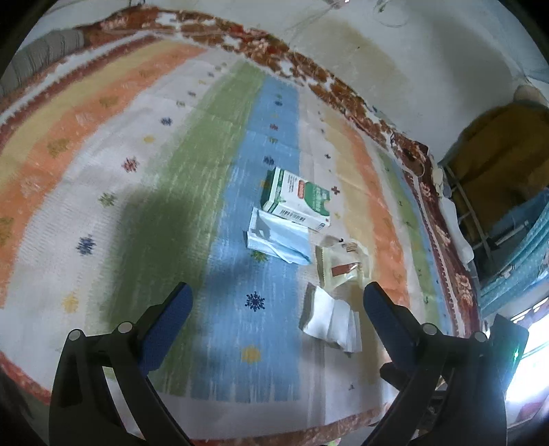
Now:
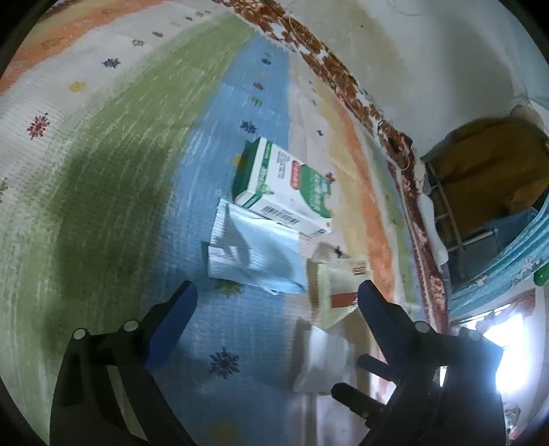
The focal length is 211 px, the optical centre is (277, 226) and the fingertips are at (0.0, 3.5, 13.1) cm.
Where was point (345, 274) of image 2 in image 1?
[340, 252]
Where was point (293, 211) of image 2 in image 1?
[300, 212]
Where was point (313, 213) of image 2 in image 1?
[315, 213]
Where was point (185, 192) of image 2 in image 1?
[232, 203]
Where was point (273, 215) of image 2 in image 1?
[288, 215]
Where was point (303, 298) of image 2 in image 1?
[311, 269]
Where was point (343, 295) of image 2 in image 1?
[340, 267]
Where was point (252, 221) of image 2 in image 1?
[274, 220]
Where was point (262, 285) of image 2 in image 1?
[282, 257]
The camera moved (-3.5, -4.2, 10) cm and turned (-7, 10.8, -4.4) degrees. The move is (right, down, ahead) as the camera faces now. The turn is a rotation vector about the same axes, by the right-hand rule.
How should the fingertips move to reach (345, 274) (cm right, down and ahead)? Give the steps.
Same point in image 1: (340, 252)
Lens distortion: small
Without the rotation = (340, 252) rotated by (7, -10.8, 4.4) degrees = (297, 229)
Shift in x = 297 - 345 = -48 px
Pixels from centre = 297 - 277 = 20 px
Depth = (focal length · move right - pixels from centre · move ahead) / shift = (211 · (-3.5) - 20 · 10) / (-48) = (-738.5 - 200) / (-48) = -938.5 / (-48) = 19.6 cm
Right of the camera ≈ 6.6 cm
Down from the camera ≈ 4.6 cm
From the fingertips = (right, down, depth) - fingertips = (6.6, 4.6, 19.6) - (0.0, 3.5, 13.1) = (6.6, 1.1, 6.5) cm
Is that point where the fingertips would close? no
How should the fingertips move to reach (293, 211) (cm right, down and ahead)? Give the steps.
Same point in image 1: (300, 212)
Lens distortion: small
Without the rotation = (300, 212) rotated by (7, -10.8, 4.4) degrees = (262, 186)
Shift in x = 262 - 293 = -31 px
Pixels from centre = 262 - 277 = -15 px
Depth = (focal length · move right - pixels from centre · move ahead) / shift = (211 · (-3.5) - (-15) · 10) / (-31) = (-738.5 - (-150)) / (-31) = -588.5 / (-31) = 19.0 cm
Right of the camera = (x - centre x) · depth / focal length = (293 - 277) · 19.0 / 211 = 1.4 cm
Down from the camera = (y - centre y) · depth / focal length = (211 - 226) · 19.0 / 211 = -1.4 cm
From the fingertips = (right, down, depth) - fingertips = (1.4, -1.4, 19.0) - (0.0, 3.5, 13.1) = (1.4, -4.9, 5.9) cm
Is that point where the fingertips would close? no
